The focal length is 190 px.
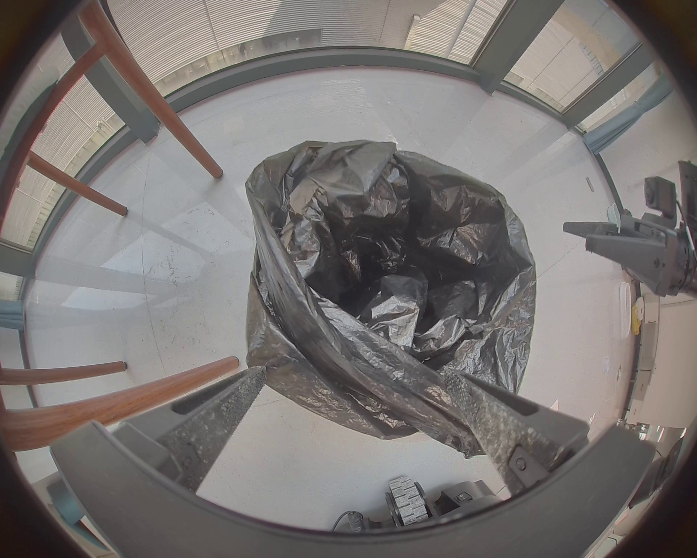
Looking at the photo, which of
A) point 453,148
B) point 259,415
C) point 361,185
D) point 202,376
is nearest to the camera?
point 361,185

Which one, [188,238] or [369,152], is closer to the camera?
[369,152]

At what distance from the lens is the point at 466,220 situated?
14.9 centimetres

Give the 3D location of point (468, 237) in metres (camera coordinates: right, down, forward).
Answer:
(0.112, -0.040, 0.156)

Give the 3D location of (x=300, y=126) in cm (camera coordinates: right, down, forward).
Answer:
(-12.5, -39.8, 40.1)

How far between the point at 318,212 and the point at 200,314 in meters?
0.368

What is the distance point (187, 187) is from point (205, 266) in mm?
222

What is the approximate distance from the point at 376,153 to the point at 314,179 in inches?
1.94

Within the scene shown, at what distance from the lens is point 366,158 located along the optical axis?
12.0 centimetres

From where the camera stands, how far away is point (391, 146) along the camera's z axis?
124 mm

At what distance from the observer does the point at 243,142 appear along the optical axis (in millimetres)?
377

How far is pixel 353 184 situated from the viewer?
0.389 ft

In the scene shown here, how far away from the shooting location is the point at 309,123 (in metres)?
0.405

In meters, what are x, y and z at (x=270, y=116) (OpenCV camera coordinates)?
(-0.215, -0.448, 0.394)

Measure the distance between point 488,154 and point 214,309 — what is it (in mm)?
906

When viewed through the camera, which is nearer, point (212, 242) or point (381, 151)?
point (381, 151)

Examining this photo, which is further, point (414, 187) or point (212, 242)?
point (212, 242)

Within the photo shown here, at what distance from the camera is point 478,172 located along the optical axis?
456 mm

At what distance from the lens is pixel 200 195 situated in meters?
0.350

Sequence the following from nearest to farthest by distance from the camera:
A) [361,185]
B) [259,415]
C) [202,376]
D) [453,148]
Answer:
[361,185] → [202,376] → [259,415] → [453,148]

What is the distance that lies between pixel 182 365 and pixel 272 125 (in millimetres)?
623

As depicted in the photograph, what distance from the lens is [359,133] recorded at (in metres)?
0.418
